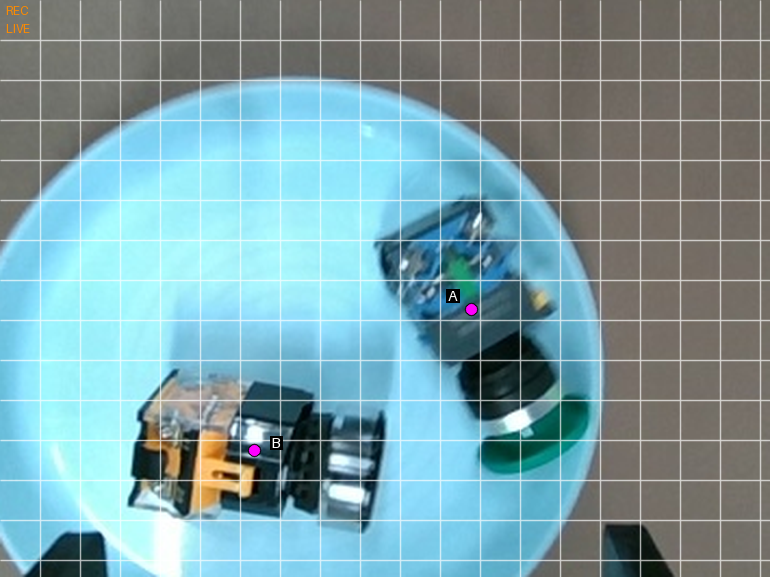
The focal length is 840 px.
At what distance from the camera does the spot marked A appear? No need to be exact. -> 238 mm
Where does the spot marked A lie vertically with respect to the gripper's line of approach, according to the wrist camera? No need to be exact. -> up by 33 mm
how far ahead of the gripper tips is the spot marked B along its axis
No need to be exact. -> 61 mm
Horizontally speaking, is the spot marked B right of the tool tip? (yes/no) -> no
